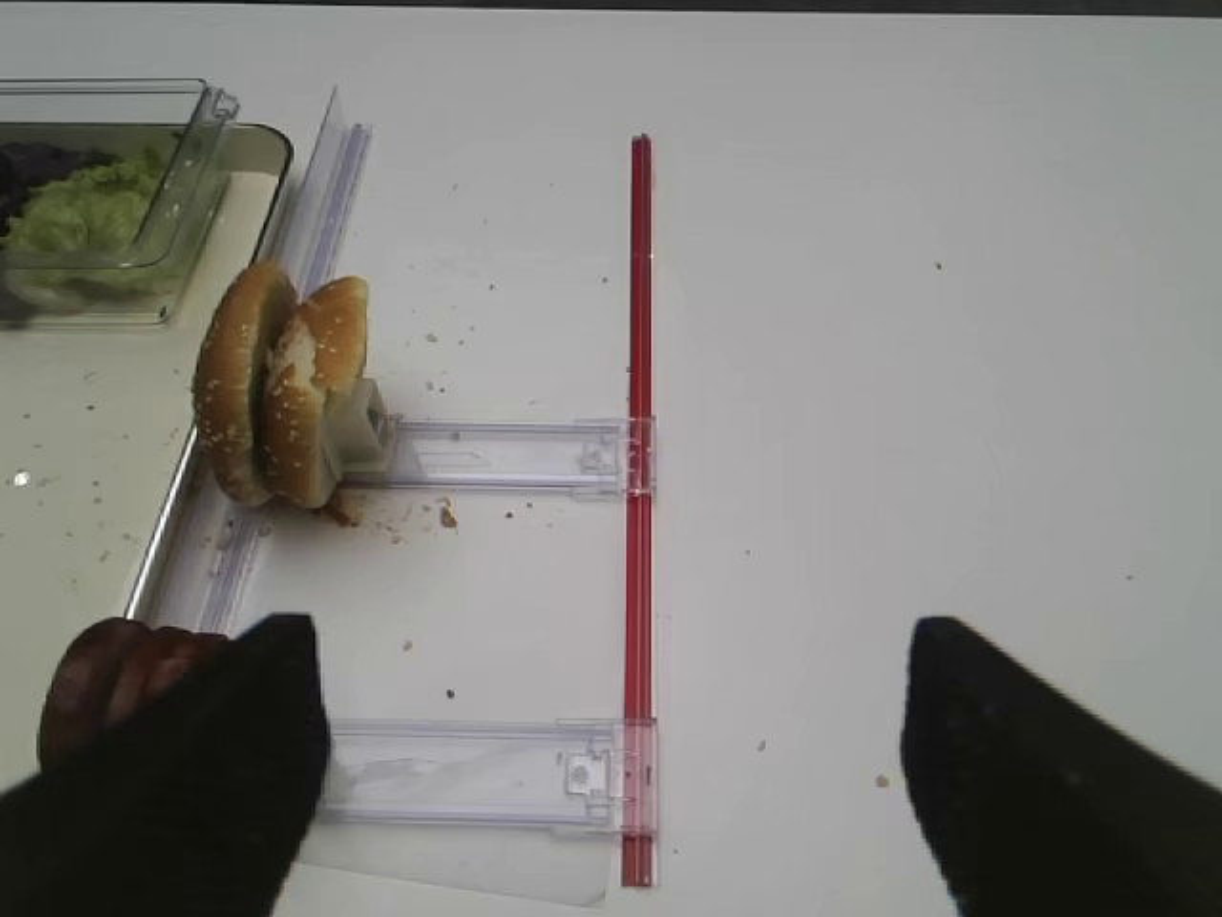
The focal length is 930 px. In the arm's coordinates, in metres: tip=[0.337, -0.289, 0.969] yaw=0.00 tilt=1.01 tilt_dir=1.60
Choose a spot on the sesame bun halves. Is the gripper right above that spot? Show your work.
Sesame bun halves: at (283, 392)
Where the gripper would land: below the picture
Gap right in the picture: about -0.123 m
Gap up in the picture: about 0.162 m
Picture right, in the arm's axes = (cos(yaw), sin(yaw)) = (cos(0.00), sin(0.00)) = (1.000, 0.000)
Picture up, in the arm's axes = (-sin(yaw), cos(yaw)) = (0.000, 1.000)
Move = gap right * picture right + gap up * picture up = -0.123 * (1.000, 0.000) + 0.162 * (0.000, 1.000) = (-0.123, 0.162) m
Goal = tip + move = (0.337, -0.289) + (-0.123, 0.162) = (0.214, -0.127) m
Distance to move = sqrt((-0.123)^2 + 0.162^2) = 0.203 m
Lined up (within 0.02 m)? 0.203 >= 0.02, so no
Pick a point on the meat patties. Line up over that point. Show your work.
Meat patties: at (115, 677)
Where the gripper would land: below the picture
Gap right in the picture: about -0.152 m
Gap up in the picture: about 0.060 m
Picture right, in the arm's axes = (cos(yaw), sin(yaw)) = (cos(0.00), sin(0.00)) = (1.000, 0.000)
Picture up, in the arm's axes = (-sin(yaw), cos(yaw)) = (0.000, 1.000)
Move = gap right * picture right + gap up * picture up = -0.152 * (1.000, 0.000) + 0.060 * (0.000, 1.000) = (-0.152, 0.060) m
Goal = tip + move = (0.337, -0.289) + (-0.152, 0.060) = (0.185, -0.229) m
Distance to move = sqrt((-0.152)^2 + 0.060^2) = 0.163 m
Lined up to begin with (within 0.02 m)? 0.163 >= 0.02, so no
